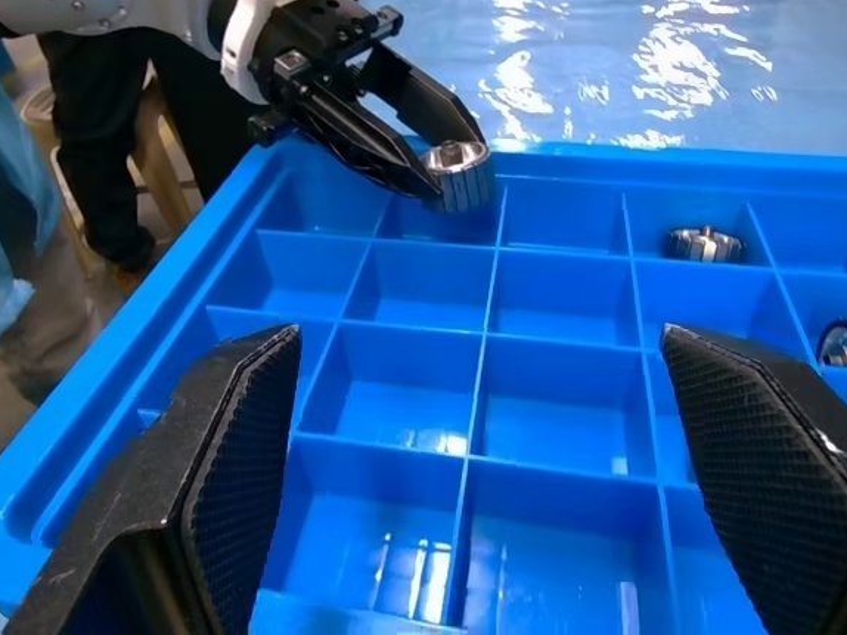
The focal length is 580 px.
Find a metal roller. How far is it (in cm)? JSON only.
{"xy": [461, 166], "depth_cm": 24.6}
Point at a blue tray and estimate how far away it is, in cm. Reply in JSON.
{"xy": [490, 473], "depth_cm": 17.2}
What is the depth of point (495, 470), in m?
0.17
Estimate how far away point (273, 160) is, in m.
0.28
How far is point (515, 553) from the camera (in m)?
0.18
